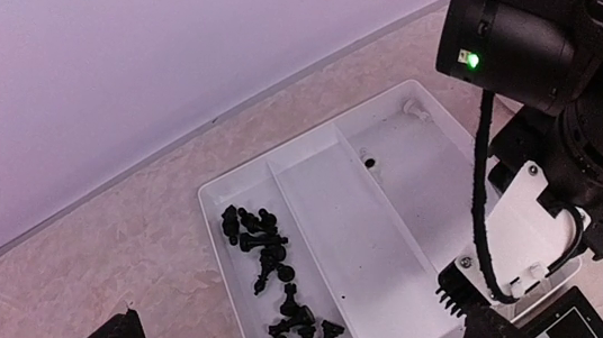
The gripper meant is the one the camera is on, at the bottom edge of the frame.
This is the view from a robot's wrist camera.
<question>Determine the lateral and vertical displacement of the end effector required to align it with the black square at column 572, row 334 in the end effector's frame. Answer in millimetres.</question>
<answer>Right 211 millimetres, down 147 millimetres.</answer>
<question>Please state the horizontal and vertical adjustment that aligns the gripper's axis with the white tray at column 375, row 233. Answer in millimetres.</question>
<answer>Right 72 millimetres, down 146 millimetres.</answer>
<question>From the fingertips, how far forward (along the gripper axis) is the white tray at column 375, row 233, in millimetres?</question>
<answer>220 millimetres.</answer>
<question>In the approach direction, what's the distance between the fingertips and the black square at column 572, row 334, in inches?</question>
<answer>3.0 inches.</answer>
